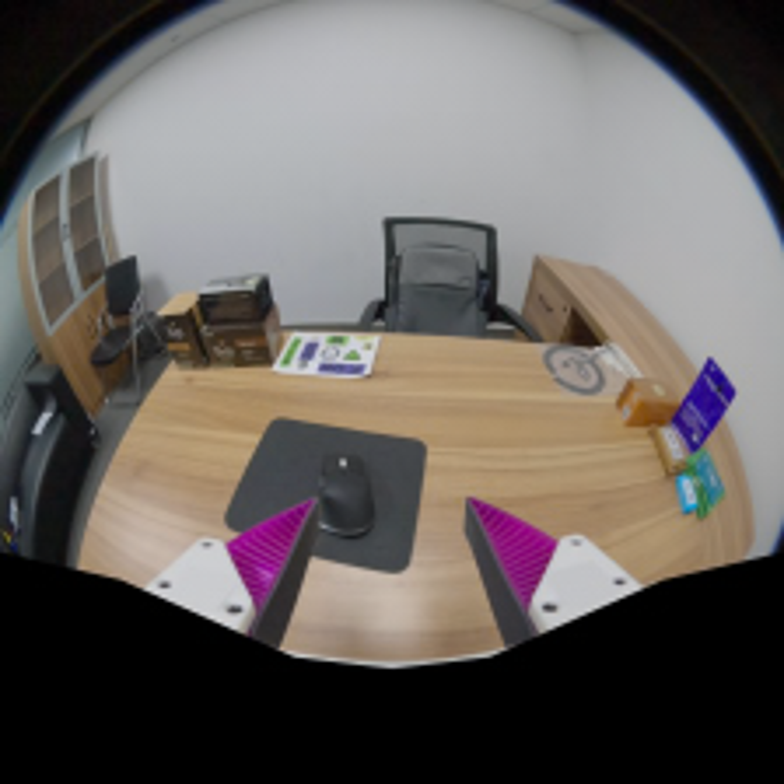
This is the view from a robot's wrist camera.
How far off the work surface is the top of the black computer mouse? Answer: Its top is 0.045 metres up.
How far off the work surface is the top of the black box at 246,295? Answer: It reaches 0.173 metres.
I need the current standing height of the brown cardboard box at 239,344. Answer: It's 0.092 metres tall.
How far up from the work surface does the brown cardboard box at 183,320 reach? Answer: I'd say 0.151 metres.
